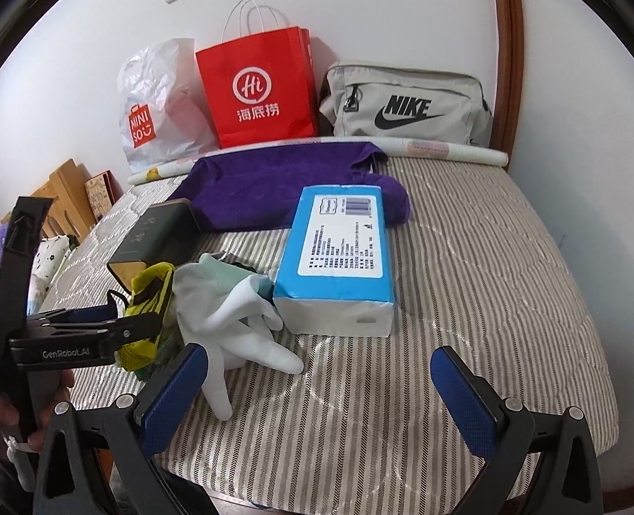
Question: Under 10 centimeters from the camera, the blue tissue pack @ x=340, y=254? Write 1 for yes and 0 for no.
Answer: 0

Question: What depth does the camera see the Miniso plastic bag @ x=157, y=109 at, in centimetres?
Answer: The depth is 42.8 centimeters.

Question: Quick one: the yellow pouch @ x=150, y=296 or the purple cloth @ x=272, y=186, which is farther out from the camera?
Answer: The purple cloth is deeper.

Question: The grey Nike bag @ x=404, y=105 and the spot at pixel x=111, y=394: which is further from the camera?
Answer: The more distant is the grey Nike bag @ x=404, y=105.

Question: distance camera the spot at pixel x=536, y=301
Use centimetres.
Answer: The spot at pixel x=536, y=301 sits about 21.4 centimeters away.

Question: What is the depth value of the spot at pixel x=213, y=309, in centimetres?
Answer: The spot at pixel x=213, y=309 sits about 18.3 centimeters away.

